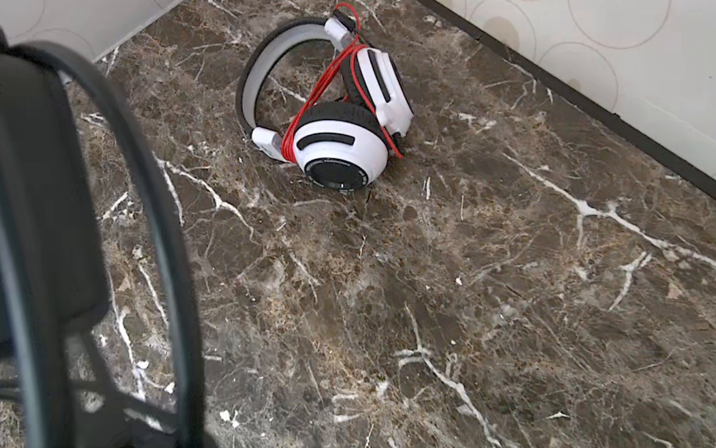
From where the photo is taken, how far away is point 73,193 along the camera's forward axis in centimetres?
10.4

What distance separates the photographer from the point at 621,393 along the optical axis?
0.398 metres

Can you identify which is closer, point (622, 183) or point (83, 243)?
point (83, 243)

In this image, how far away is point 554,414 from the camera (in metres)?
0.397

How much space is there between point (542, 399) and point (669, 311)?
142mm

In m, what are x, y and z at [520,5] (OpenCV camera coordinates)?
(0.195, -0.246, 0.550)

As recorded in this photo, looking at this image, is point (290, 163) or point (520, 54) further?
point (520, 54)

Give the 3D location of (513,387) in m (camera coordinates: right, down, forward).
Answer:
(0.138, 0.135, 0.409)

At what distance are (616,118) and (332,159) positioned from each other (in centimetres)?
34.1

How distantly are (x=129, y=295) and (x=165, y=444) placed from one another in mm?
448

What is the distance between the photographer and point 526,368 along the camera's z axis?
0.415 metres

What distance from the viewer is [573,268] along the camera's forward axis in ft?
1.468

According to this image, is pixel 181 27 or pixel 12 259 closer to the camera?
pixel 12 259

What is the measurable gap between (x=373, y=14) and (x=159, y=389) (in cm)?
50.1

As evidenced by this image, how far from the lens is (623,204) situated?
1.537ft

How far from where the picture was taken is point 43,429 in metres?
0.069

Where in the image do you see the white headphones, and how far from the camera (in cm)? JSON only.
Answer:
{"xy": [340, 146], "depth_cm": 43.2}

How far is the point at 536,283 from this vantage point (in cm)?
44.6
